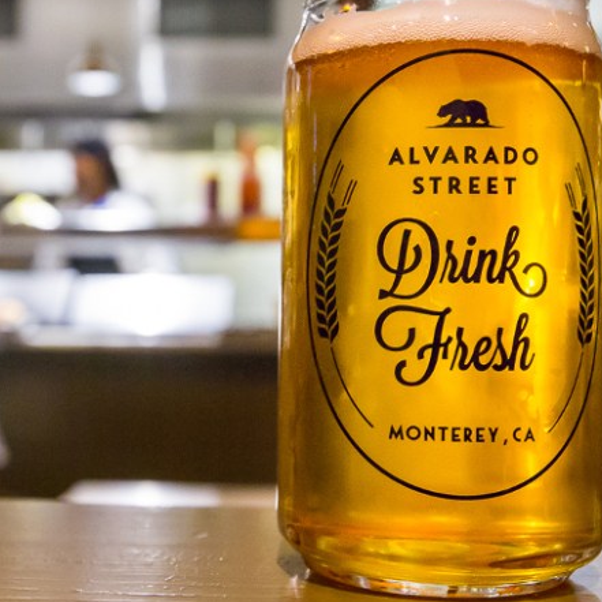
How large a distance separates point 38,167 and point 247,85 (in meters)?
1.20

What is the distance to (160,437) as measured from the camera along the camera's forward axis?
375 centimetres

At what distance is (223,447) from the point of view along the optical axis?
145 inches

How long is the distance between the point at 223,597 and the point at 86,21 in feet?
16.0

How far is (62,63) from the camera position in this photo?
16.0 ft

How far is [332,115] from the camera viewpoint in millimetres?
345

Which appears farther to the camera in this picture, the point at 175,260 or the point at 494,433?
the point at 175,260

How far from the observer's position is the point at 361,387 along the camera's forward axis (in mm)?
331

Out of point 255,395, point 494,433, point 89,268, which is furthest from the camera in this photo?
point 89,268

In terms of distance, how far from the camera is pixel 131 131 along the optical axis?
4965mm

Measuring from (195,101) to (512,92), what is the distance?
4636 millimetres

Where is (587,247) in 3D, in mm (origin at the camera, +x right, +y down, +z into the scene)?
(99, -18, 341)

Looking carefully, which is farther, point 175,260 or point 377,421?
point 175,260

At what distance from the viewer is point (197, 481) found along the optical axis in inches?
147

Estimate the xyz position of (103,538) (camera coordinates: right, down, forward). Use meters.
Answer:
(-0.08, 0.10, 0.42)

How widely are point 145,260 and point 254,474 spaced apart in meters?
1.55

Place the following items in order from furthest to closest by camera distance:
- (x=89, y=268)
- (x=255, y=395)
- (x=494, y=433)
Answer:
(x=89, y=268)
(x=255, y=395)
(x=494, y=433)

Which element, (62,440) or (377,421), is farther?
(62,440)

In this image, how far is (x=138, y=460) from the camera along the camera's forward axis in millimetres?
3765

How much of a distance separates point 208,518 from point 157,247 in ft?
14.3

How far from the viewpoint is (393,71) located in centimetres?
33

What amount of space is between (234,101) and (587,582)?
4605 mm

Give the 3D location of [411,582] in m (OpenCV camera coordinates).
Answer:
(0.04, 0.09, 0.33)
